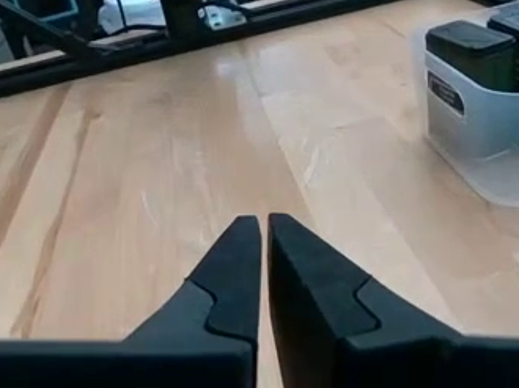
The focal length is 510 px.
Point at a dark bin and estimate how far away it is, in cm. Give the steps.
Location: (469, 44)
Opposite edges: (426, 39), (512, 66)
Size in the image = √((512 − 426)² + (66 − 39)²) = 90 px
Physical size ≈ 5.7 cm
Depth = focal length × physical size / size in the image = 510 × 5.7 / 90 = 32.3 cm
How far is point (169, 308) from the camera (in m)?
0.065
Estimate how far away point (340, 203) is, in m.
0.352
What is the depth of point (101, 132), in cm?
54.4
